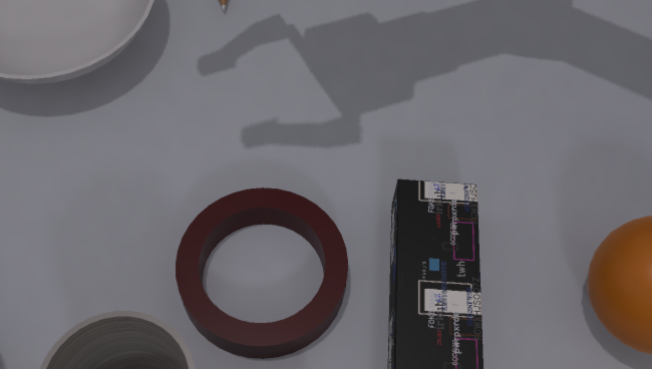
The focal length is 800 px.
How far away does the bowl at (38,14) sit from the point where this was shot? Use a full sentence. The distance between the lens and the bowl at (38,14) is 59.2cm.
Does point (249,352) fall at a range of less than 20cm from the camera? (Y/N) N
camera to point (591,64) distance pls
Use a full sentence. Relative to the camera, point (591,64) sits at a depth of 59.2cm.
